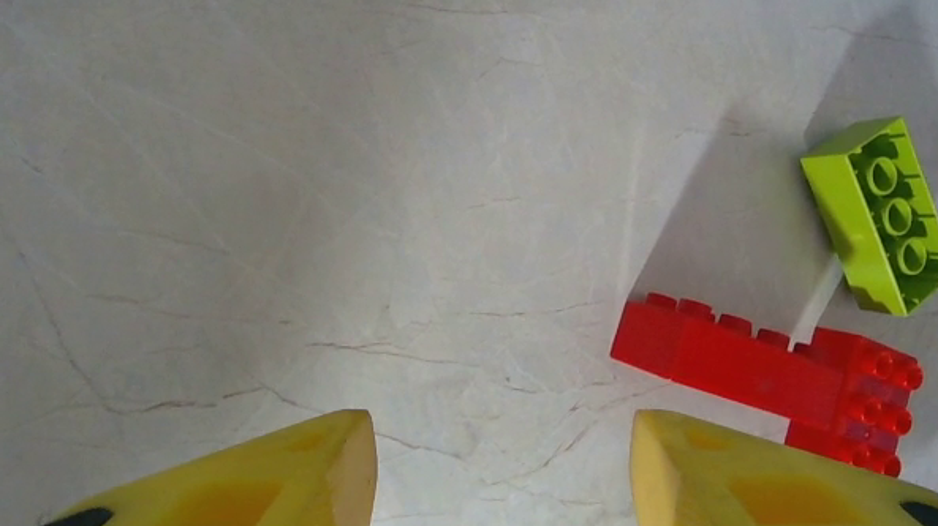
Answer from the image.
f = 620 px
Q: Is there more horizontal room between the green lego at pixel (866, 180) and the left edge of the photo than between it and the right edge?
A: Yes
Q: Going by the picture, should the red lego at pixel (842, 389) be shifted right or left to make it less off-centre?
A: Left
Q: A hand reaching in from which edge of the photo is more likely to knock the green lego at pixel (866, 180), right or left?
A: Right
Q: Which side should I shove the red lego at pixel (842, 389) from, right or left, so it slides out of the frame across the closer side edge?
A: Left
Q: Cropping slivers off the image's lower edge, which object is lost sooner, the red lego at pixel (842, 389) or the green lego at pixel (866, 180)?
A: The red lego
